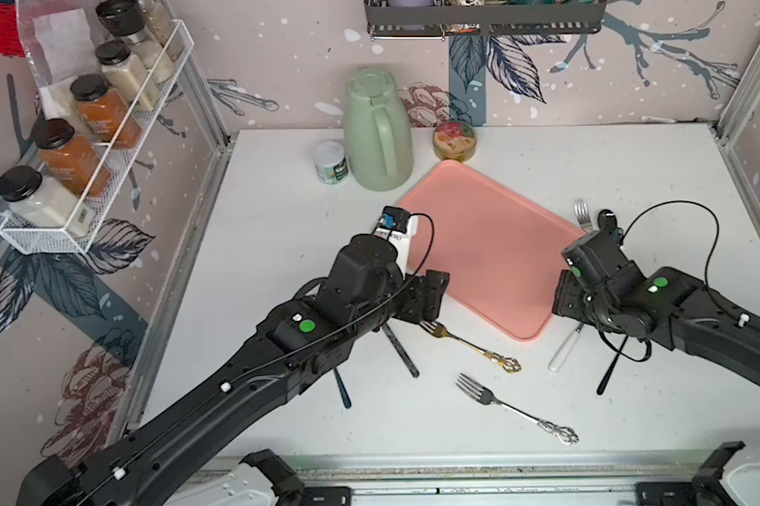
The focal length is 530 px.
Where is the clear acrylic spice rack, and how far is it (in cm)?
(100, 69), 76.9 cm
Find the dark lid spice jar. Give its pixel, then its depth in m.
(122, 15), 0.797 m
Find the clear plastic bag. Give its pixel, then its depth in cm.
(58, 23), 70.8 cm
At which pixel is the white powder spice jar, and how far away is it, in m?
(39, 200), 0.613 m
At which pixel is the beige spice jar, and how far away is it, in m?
(122, 69), 0.770 m
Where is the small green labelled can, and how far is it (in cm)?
(331, 165), 110.7 cm
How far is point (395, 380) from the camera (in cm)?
88.0
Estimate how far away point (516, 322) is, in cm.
92.3
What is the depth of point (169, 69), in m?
0.88
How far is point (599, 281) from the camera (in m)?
0.66
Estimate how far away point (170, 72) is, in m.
0.88
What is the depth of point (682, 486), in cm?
76.2
